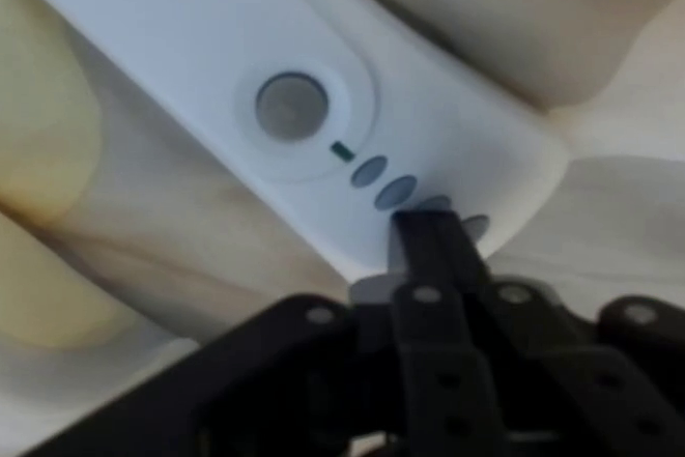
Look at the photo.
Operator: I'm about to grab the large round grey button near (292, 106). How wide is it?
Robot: 15 mm.
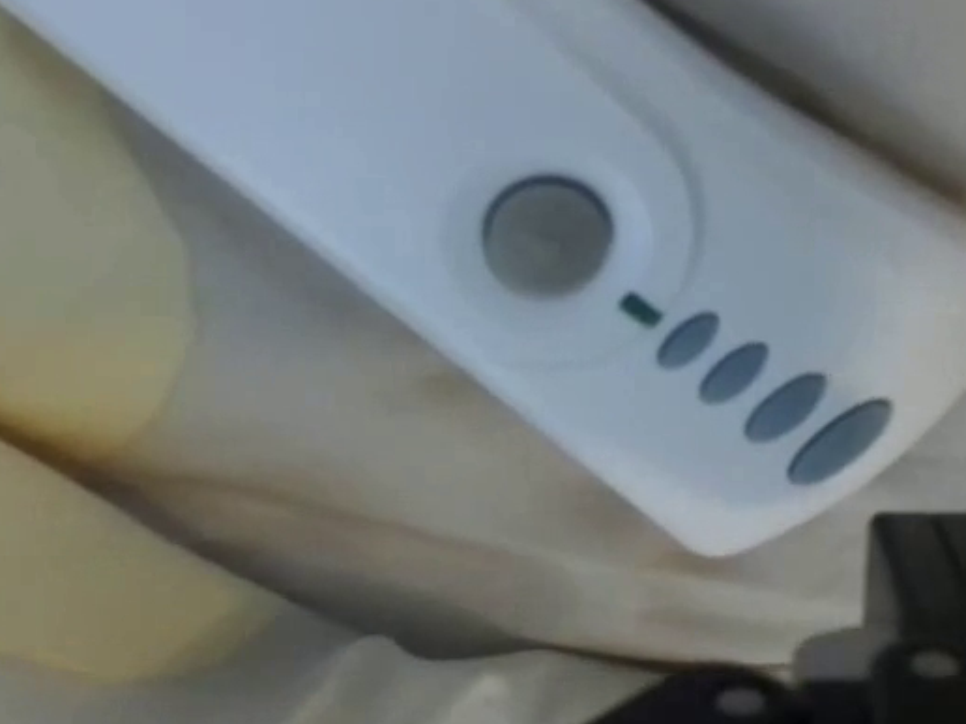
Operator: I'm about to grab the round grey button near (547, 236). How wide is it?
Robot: 15 mm.
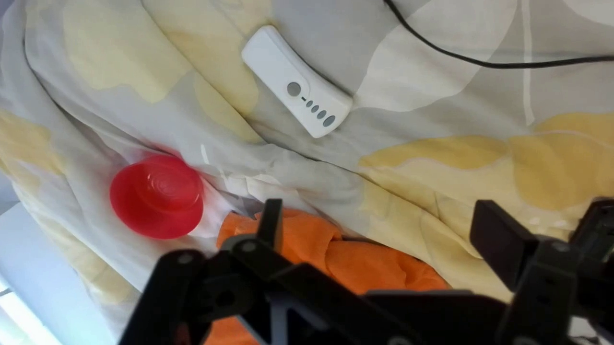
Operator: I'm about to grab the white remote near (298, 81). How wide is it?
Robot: 47 mm.
